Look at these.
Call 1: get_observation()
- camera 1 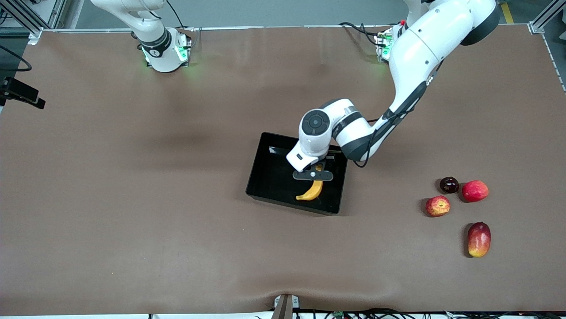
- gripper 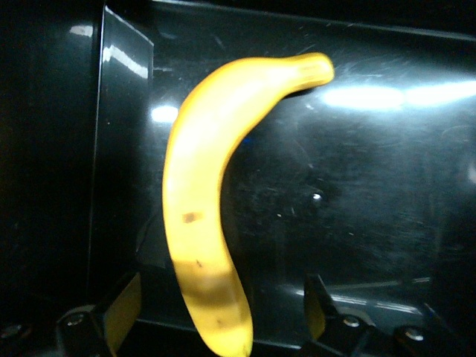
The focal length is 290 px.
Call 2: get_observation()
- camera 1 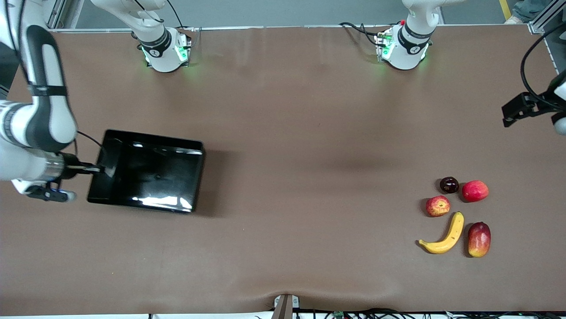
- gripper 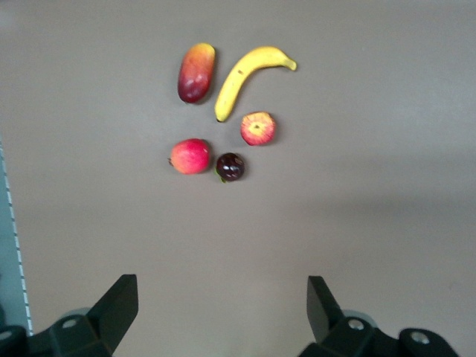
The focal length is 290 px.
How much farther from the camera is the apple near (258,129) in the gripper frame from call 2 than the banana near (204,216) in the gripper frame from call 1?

40.3 cm

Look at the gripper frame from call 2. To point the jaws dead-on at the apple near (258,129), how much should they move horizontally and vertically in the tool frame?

4.4 cm right, 12.8 cm up

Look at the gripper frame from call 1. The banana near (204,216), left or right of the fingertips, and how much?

0.8 cm left

